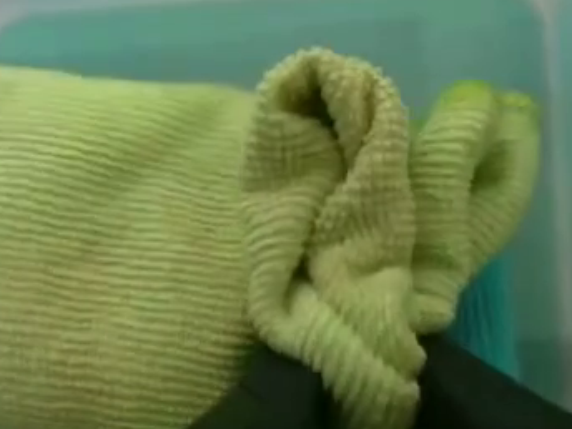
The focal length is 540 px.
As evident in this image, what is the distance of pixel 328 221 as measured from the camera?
0.089m

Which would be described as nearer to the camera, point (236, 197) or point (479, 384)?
point (479, 384)

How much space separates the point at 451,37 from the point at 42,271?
0.374 ft

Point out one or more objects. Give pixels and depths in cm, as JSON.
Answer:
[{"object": "lime towel", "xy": [361, 263], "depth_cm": 8.7}]

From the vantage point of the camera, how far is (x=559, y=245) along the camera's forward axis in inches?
4.82

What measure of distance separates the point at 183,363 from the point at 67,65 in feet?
0.372

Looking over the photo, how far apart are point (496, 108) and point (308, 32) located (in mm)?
69

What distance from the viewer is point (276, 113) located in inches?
3.70

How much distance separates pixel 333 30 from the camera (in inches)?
5.97

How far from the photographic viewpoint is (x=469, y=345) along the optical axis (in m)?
0.110

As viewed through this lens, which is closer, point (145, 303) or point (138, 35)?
point (145, 303)

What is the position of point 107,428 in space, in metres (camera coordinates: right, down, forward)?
(-0.031, 0.037, 0.094)

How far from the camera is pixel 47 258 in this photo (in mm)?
101

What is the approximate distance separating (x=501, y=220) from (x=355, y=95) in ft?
0.117

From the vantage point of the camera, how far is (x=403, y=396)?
7.8cm

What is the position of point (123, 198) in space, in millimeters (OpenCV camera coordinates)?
(-30, -3, 104)

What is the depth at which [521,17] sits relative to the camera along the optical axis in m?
0.141

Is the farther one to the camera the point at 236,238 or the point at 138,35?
the point at 138,35
